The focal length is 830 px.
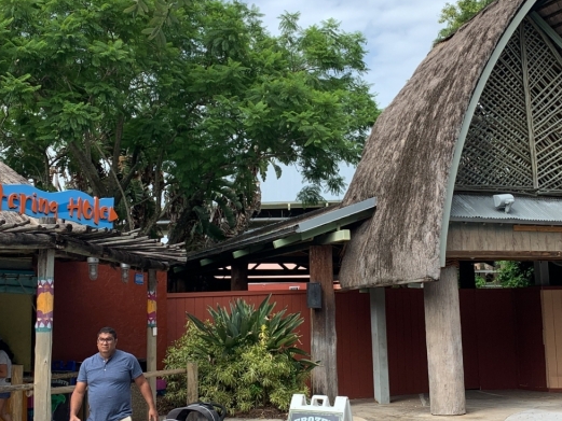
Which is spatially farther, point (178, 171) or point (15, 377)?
point (178, 171)

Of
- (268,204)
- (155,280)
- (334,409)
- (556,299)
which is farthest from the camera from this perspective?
(268,204)

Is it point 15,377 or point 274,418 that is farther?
point 274,418

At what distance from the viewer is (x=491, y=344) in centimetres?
1773

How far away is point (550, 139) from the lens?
1528 cm

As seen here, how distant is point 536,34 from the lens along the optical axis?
50.1ft

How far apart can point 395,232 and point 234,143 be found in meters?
6.80

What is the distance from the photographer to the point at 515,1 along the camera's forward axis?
44.8 ft

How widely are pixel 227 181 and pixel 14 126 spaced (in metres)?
5.76

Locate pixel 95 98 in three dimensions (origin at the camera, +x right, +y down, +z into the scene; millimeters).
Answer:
(-3867, -2349, 17718)

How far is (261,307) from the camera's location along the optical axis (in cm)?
1434

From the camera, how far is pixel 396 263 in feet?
44.1

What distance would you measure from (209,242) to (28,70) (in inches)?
302

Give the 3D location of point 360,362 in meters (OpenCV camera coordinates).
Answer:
(1.57, 2.99, 16.33)

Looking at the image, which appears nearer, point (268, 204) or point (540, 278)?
point (540, 278)

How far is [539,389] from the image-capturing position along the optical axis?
17.2 meters

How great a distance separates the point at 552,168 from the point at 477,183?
1.72 m

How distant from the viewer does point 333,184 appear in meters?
22.7

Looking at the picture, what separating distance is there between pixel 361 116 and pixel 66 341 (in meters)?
9.99

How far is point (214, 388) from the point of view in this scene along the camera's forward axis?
44.9 feet

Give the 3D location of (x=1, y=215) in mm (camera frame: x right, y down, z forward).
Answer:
(-3354, 64, 10274)

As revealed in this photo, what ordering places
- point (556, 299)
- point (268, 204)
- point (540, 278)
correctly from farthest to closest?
point (268, 204) → point (540, 278) → point (556, 299)

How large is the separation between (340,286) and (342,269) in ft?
1.27
